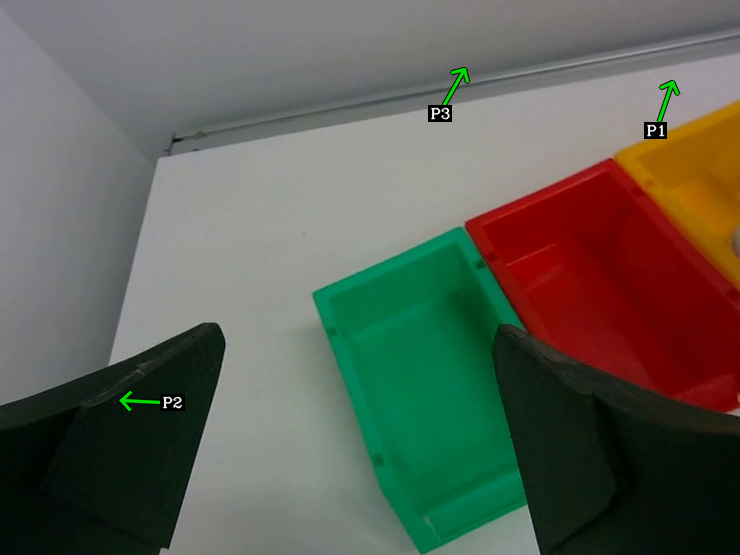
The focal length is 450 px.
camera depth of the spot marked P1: 435 mm.
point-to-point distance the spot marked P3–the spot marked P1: 217 mm.
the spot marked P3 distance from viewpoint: 536 mm.
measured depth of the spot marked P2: 91 mm.
